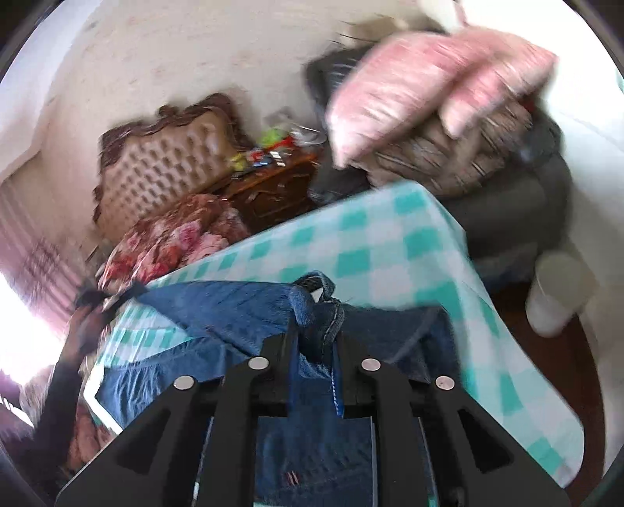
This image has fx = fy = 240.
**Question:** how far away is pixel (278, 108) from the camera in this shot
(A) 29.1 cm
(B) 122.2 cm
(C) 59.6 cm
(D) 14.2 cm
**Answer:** B

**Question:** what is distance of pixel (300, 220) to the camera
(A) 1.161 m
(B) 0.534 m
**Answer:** B

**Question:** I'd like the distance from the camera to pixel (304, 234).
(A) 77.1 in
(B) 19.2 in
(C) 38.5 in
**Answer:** B

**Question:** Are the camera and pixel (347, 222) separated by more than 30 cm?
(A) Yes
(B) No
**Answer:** A

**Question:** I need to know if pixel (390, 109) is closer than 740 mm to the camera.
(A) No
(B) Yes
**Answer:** B

